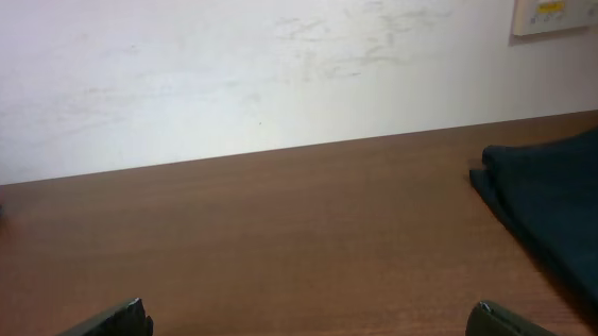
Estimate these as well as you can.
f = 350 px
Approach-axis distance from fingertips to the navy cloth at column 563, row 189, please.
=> 280 mm.
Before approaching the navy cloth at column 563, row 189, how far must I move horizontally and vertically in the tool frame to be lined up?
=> 286 mm right, 88 mm down.
